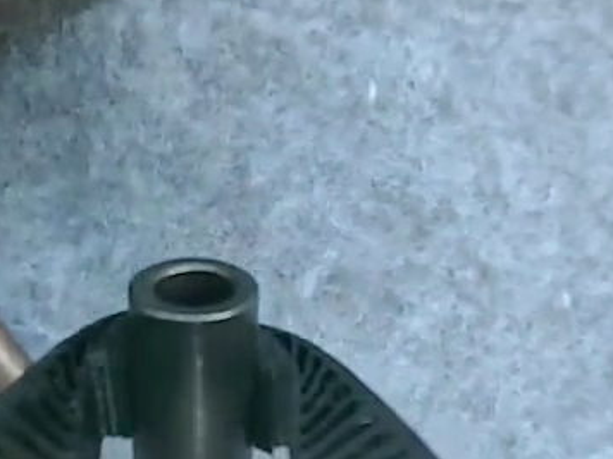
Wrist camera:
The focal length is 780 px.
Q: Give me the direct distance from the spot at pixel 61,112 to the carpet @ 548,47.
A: 10.6 cm
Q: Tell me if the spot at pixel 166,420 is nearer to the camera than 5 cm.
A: no
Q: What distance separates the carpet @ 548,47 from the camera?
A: 17.1 cm
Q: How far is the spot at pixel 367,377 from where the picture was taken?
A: 17.3 cm
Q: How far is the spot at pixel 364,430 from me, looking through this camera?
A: 10.0 cm
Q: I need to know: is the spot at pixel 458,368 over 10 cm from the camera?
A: yes
